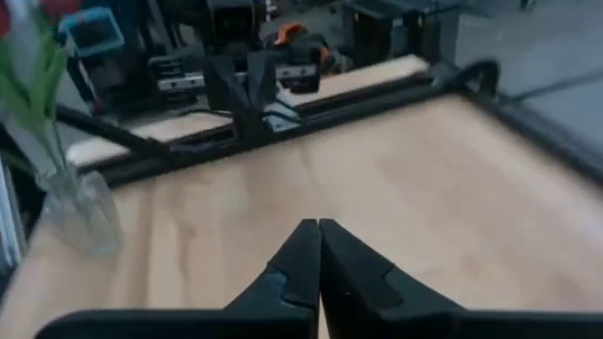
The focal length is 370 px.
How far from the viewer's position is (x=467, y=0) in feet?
11.495

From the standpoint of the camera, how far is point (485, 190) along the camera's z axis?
46.4 centimetres

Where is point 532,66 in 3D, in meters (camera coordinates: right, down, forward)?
(1.510, -0.673, 2.437)

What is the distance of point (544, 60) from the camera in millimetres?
2496

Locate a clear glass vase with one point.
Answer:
(82, 210)

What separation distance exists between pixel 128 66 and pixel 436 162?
8.465ft

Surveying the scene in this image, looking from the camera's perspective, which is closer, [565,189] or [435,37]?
[565,189]

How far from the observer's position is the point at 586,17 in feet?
9.525

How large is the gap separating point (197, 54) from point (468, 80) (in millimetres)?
487

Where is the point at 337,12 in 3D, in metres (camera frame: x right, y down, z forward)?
(0.375, -1.666, 3.875)

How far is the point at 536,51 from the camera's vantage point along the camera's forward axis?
2613 mm

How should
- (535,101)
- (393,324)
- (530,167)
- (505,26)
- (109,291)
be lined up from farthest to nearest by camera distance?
(505,26) > (535,101) > (530,167) > (109,291) > (393,324)

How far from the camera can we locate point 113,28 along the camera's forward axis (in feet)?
7.367

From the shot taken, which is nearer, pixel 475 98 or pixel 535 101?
pixel 475 98

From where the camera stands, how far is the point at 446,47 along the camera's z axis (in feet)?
7.268

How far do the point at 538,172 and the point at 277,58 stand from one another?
0.360m

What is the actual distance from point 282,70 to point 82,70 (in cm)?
255.6

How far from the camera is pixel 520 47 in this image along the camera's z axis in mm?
2680
